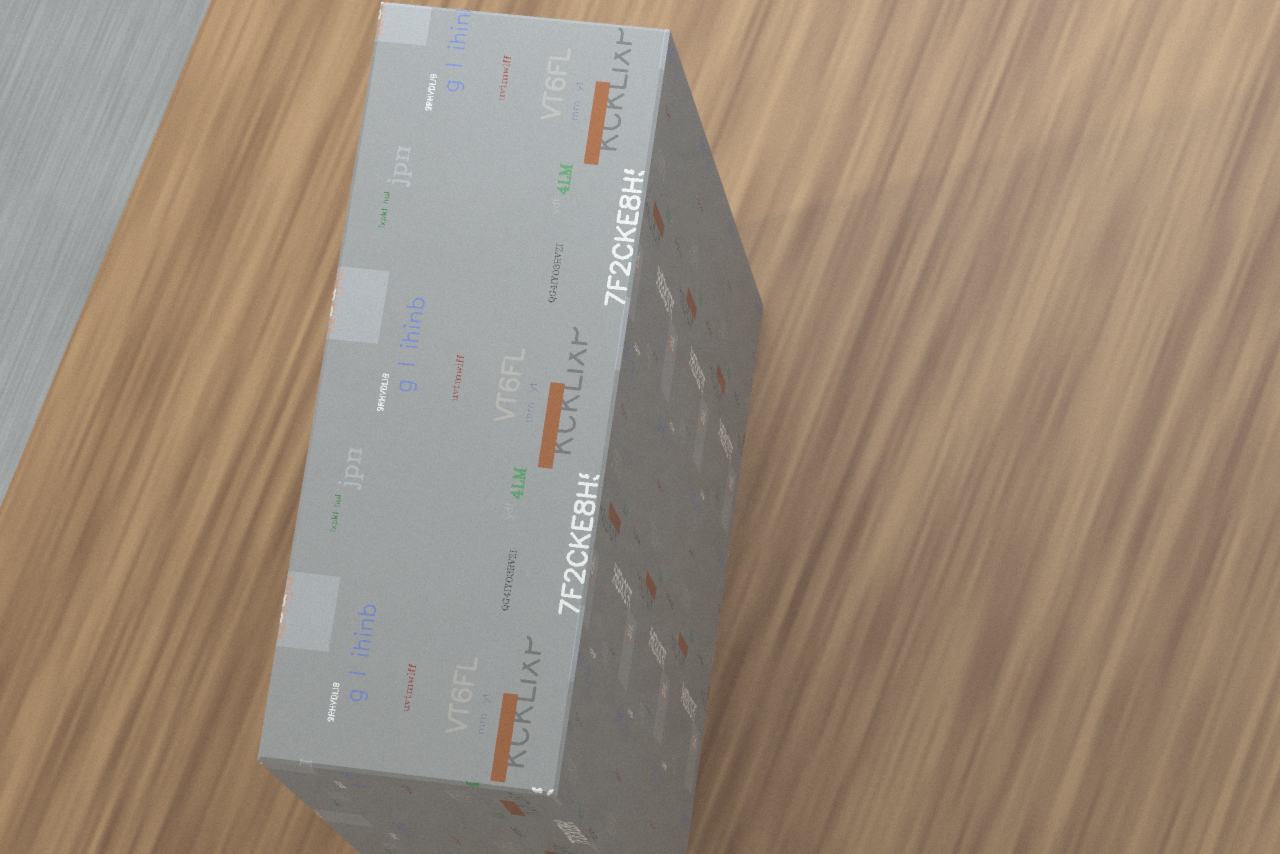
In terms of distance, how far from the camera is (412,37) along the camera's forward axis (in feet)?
3.156

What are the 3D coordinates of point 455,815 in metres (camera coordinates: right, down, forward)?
(-0.039, 0.081, 0.963)

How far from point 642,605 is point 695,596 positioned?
0.085 meters

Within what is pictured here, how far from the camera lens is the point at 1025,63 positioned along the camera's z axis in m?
1.167

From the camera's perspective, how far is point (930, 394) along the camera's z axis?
1.149m

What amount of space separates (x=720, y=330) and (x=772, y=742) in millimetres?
112

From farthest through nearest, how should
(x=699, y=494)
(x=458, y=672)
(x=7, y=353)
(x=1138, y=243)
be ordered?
(x=7, y=353)
(x=1138, y=243)
(x=699, y=494)
(x=458, y=672)

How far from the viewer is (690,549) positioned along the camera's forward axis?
107.4cm

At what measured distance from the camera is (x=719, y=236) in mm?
1065

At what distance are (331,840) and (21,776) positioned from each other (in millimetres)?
81

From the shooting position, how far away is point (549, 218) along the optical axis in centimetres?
94.8

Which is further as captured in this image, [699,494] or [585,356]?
[699,494]

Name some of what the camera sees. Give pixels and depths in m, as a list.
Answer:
- box (517,450): 0.937 m

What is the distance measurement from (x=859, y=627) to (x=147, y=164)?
8.77 inches

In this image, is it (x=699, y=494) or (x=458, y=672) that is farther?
(x=699, y=494)

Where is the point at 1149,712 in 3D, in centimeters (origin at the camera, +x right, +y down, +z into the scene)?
(12.4, 7.0, 112.2)

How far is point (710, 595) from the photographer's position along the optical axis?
44.02 inches

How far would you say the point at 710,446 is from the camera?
108.9 cm
